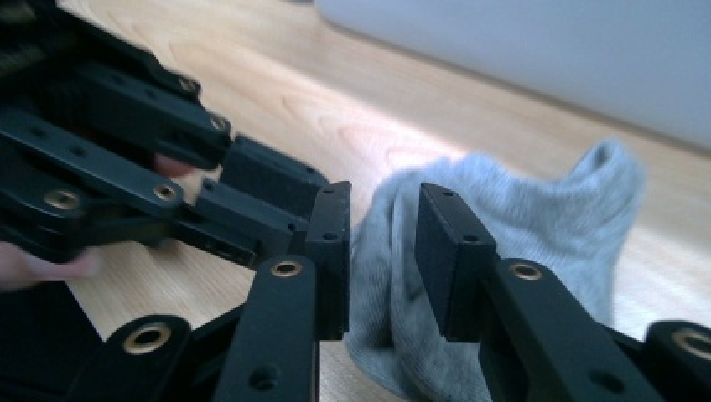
Depth estimate for the sock located at 518,226, please.
[A] 6 centimetres
[B] 12 centimetres
Answer: B
What's the depth of the point at 81,188 in this frame?
[A] 5 centimetres
[B] 10 centimetres
[C] 20 centimetres
Answer: B
Work out whether the point at 371,228 or the point at 408,367 is the more distant one.
[A] the point at 408,367
[B] the point at 371,228
Answer: B
Compare the depth of the point at 591,233 and the point at 316,149. Which is farther?
[A] the point at 316,149
[B] the point at 591,233
Answer: A
Which is closer to where the photo was taken from, the point at 317,267 or the point at 259,196?
[A] the point at 317,267
[B] the point at 259,196
Answer: A
